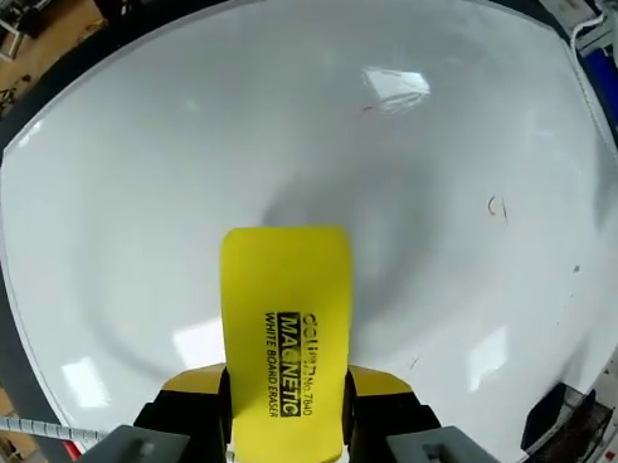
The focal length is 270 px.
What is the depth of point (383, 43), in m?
0.143
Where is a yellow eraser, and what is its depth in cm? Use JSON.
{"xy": [285, 273], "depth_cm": 9.7}
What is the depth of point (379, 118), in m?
0.146
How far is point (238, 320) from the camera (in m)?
0.096
